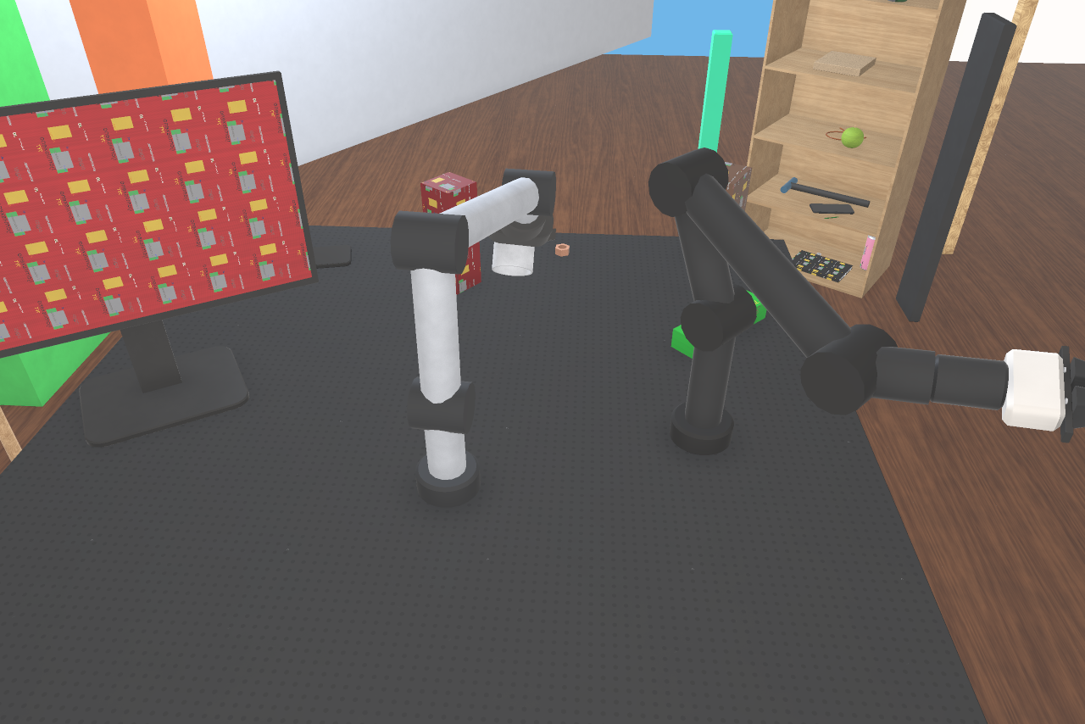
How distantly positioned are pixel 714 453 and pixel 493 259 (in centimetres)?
49.8

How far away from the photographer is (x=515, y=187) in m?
1.027

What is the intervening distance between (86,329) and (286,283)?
0.269 metres

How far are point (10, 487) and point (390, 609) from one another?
1.810 feet

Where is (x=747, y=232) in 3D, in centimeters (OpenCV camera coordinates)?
(21.9, -13.9, 85.2)

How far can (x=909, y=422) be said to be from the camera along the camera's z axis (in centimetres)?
227.9

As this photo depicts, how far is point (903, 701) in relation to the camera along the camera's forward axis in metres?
0.787

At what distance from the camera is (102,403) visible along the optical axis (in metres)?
1.151

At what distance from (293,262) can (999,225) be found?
3.179 metres

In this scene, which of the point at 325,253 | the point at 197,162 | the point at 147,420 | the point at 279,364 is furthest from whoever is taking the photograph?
the point at 325,253

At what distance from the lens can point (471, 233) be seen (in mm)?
877

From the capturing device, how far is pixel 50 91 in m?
2.864

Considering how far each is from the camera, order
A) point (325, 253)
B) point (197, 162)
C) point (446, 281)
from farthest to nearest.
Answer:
point (325, 253) > point (197, 162) > point (446, 281)

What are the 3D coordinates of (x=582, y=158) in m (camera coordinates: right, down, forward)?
(0.200, -1.011, 3.943)

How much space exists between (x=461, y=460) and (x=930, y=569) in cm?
136.6

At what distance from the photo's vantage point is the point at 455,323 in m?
0.882

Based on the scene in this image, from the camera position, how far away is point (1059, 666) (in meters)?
1.639

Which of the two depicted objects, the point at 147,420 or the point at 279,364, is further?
the point at 279,364

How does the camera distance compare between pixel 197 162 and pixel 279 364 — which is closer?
pixel 197 162

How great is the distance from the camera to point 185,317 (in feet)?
4.462

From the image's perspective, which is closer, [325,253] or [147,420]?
[147,420]

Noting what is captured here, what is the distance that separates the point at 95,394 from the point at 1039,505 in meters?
2.118

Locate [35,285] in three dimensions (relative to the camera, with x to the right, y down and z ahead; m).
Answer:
(-0.647, -0.098, 1.014)
